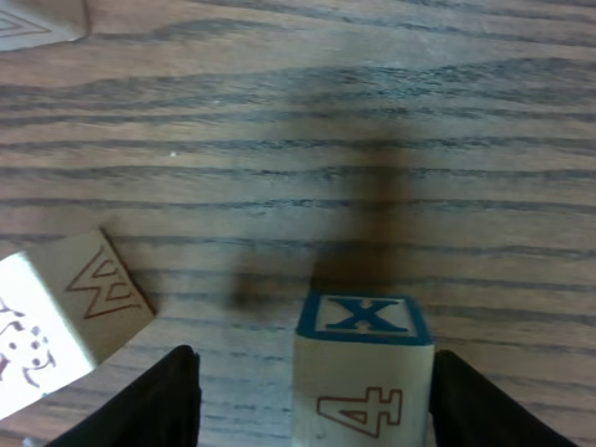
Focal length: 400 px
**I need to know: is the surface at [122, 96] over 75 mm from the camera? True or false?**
True

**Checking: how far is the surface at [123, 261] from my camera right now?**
Its depth is about 118 mm.

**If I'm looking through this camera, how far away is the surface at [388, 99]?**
Looks like 102 mm.

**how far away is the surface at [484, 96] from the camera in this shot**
Approximately 98 mm.

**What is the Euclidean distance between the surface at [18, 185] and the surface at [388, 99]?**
Around 106 mm, point to point.

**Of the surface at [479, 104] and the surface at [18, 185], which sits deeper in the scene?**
The surface at [18, 185], it's more distant.

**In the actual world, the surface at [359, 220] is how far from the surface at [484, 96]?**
~45 mm

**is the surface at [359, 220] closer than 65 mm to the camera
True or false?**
False

